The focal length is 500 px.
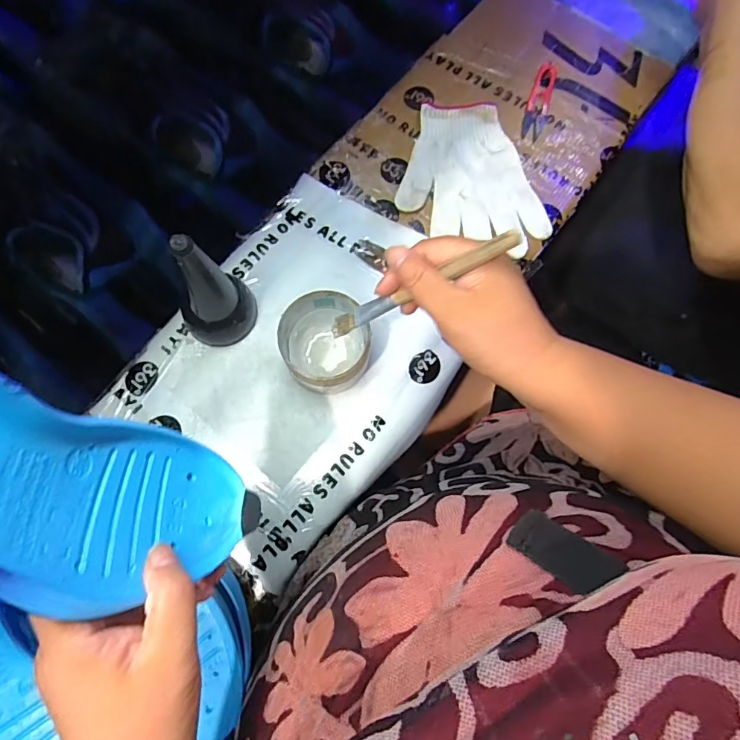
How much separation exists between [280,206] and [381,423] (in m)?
0.26

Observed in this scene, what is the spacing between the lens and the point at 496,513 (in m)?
0.31

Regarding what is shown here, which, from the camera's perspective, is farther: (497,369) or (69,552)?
(497,369)

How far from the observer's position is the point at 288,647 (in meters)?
0.31

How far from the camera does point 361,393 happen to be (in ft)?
1.55

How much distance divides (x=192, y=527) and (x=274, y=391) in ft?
0.67

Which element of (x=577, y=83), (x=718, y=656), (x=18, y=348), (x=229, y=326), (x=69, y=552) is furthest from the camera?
(x=577, y=83)

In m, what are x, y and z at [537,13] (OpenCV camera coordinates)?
(0.207, -0.441, 0.609)

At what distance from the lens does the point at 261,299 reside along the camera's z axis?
49.3cm

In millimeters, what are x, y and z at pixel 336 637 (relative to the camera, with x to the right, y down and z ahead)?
(-19, 151, 284)

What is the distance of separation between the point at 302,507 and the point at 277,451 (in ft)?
0.18

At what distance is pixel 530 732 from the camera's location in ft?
0.56

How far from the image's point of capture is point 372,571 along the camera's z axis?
12.04 inches

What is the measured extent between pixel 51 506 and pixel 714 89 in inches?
22.97

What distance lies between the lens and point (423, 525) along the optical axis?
1.038 ft

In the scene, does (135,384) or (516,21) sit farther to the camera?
(516,21)

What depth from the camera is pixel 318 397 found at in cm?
47.0

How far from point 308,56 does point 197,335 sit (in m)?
0.38

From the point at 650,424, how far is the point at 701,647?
142mm

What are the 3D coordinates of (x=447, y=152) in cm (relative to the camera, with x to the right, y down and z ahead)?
(8.4, -23.8, 53.9)

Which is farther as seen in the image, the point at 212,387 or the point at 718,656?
the point at 212,387

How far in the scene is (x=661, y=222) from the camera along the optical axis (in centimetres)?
67.0

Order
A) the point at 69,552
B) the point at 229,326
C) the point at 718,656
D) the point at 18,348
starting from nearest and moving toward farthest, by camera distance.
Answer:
1. the point at 718,656
2. the point at 69,552
3. the point at 229,326
4. the point at 18,348
